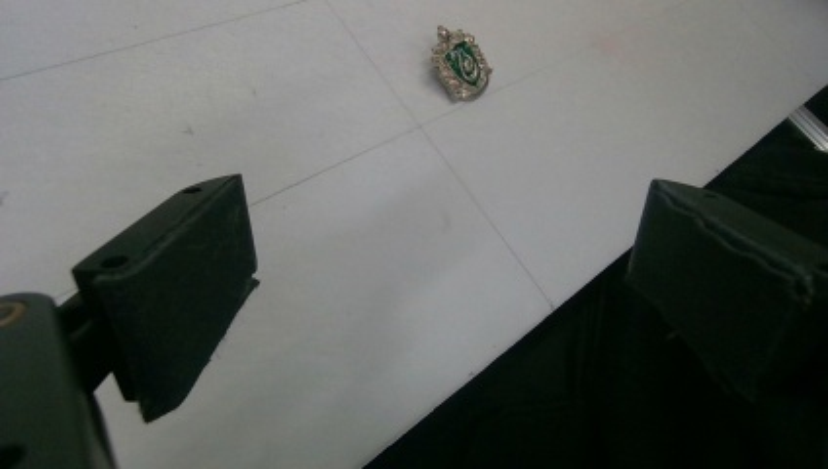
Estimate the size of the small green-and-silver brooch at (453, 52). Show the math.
Physical span ~ 3.8 cm
Edge pixels: (440, 28), (477, 95)
Apparent span = sqrt((477 - 440)**2 + (95 - 28)**2) = 77 px
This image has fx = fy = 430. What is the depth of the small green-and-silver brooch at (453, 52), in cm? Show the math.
Distance = focal length * physical span / apparent span = 430 * 3.8 / 77 = 21.2 cm
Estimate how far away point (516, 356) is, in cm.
17.9
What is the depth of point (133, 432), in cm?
13.5
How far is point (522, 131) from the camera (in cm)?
22.7
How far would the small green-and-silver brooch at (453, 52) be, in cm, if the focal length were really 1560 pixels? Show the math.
Distance = focal length * physical span / apparent span = 1560 * 3.8 / 77 = 77.0 cm
